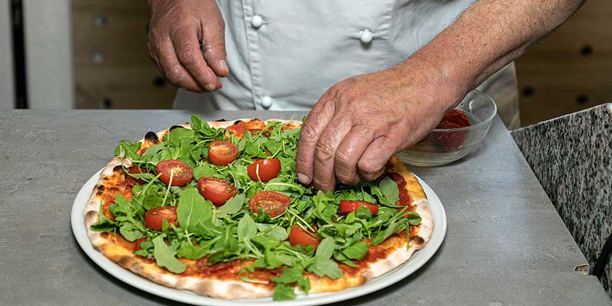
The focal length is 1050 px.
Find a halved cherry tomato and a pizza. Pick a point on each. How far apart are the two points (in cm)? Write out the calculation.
Halved cherry tomato: at (269, 203), depth ~ 94.2 cm
Pizza: at (247, 215), depth ~ 90.1 cm
Offset in the image plane ~ 1.9 cm
Depth offset = 94.2 - 90.1 = 4.1 cm
Total distance = sqrt(offset in the image plane**2 + depth offset**2) = sqrt(1.9**2 + 4.1**2) = 4.5 cm
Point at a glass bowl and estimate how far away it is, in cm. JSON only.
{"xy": [454, 138], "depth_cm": 105.4}
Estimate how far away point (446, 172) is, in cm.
108.5
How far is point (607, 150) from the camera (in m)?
0.93
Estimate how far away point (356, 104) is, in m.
0.94
